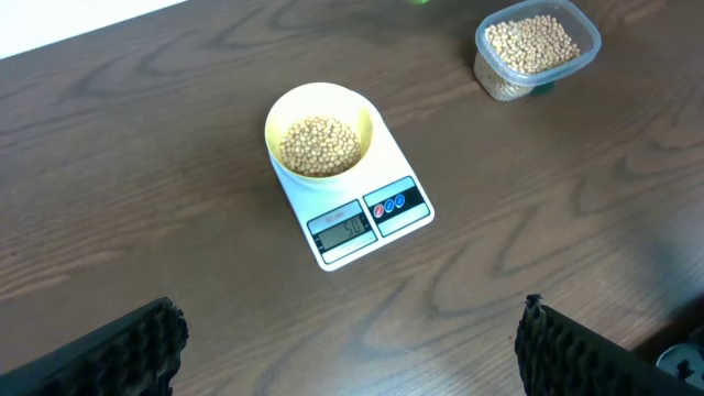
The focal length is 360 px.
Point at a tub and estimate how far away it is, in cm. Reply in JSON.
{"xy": [591, 44], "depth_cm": 47.2}
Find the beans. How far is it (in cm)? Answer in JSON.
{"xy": [319, 145], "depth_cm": 41.8}
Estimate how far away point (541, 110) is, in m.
0.51
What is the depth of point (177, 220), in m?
0.43
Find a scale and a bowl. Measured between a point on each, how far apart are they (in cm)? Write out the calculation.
Scale: at (303, 215), depth ≈ 41.5 cm
Bowl: at (320, 90), depth ≈ 40.7 cm
Offset in the image plane ≈ 14.3 cm
Depth offset = 41.5 − 40.7 = 0.8 cm
Distance = √(offset in the image plane² + depth offset²) = √(14.3² + 0.8²) = 14.3 cm
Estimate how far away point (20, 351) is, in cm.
36.9
